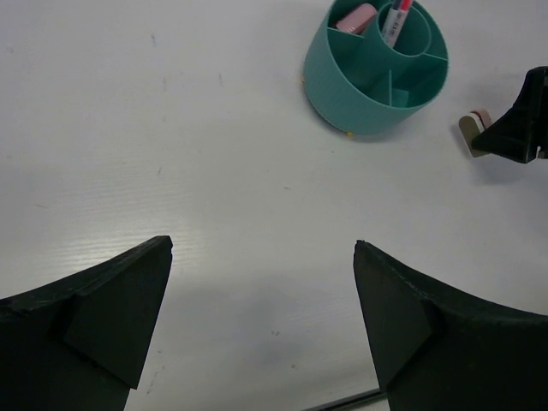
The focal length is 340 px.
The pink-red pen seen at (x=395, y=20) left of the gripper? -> no
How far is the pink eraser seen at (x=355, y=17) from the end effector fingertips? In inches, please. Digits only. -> 13.3
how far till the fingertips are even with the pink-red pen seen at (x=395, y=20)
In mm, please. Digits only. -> 280
